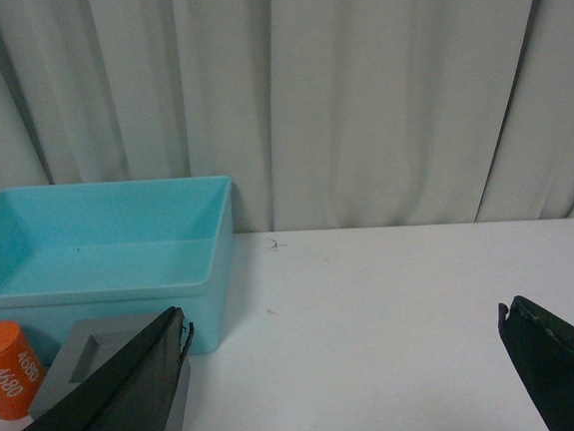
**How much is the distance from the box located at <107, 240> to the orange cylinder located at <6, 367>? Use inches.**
Roughly 11.0 inches.

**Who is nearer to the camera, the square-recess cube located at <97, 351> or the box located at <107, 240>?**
The square-recess cube.

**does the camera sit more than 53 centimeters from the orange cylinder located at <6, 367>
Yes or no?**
No.

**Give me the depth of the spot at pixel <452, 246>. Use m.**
Roughly 0.569 meters.

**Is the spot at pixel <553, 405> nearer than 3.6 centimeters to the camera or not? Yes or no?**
No.

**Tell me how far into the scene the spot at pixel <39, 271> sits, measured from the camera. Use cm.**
Roughly 54.9 centimeters.

